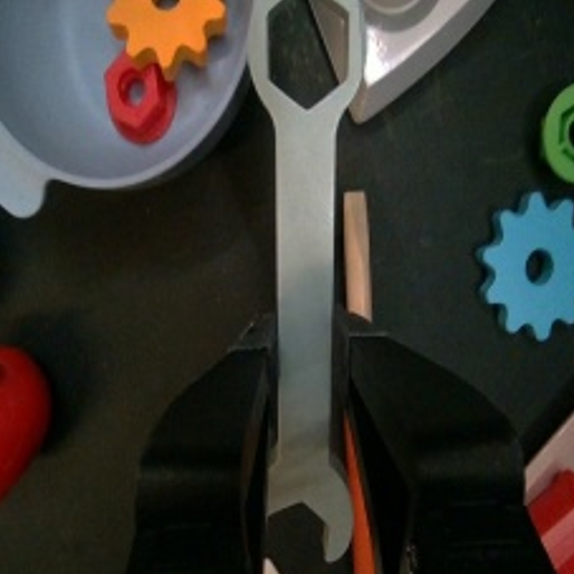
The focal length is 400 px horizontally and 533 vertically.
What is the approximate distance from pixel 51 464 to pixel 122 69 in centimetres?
15.7

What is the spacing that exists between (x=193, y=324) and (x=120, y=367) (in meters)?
0.04

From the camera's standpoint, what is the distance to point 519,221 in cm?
18.5

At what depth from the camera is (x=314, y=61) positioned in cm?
19.2

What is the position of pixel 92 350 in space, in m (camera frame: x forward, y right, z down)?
(0.207, -0.102, 0.025)

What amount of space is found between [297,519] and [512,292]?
138 millimetres

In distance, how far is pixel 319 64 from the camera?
0.19 m

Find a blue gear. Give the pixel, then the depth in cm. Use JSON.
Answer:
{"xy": [539, 264], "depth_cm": 19.4}

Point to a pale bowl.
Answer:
(72,152)

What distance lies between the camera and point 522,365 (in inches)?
7.70

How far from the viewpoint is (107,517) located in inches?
8.29

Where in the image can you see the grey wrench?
(297, 264)

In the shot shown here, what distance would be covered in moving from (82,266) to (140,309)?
0.04 metres

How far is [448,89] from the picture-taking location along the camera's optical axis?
0.625 feet

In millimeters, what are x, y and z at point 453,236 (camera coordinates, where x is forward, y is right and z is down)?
(194, 82, -19)

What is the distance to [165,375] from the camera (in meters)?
0.21

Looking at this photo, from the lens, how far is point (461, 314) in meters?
0.20
